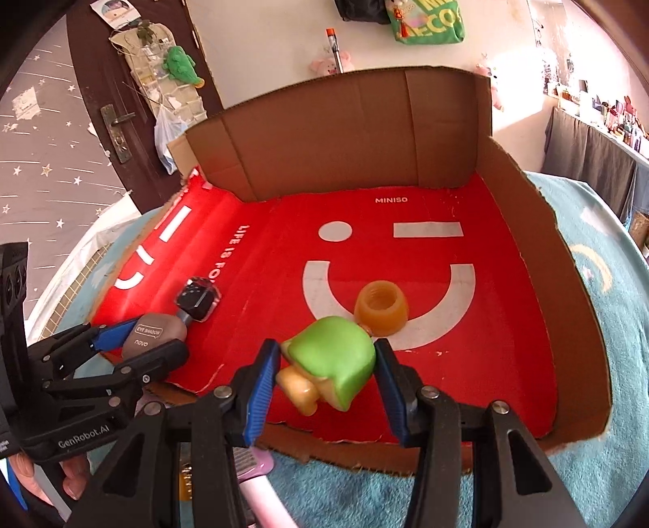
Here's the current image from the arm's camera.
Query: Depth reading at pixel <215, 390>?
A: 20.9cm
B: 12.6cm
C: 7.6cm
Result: C: 7.6cm
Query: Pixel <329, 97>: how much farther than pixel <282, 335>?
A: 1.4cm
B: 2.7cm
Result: B: 2.7cm
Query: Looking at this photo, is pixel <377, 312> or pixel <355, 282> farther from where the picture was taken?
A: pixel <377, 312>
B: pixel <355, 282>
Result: B: pixel <355, 282>
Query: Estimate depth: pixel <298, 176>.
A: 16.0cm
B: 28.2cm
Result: B: 28.2cm
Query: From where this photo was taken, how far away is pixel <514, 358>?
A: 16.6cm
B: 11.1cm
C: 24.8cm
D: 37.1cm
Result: B: 11.1cm
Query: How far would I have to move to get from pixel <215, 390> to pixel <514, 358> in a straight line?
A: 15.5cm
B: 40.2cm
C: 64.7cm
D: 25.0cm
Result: A: 15.5cm
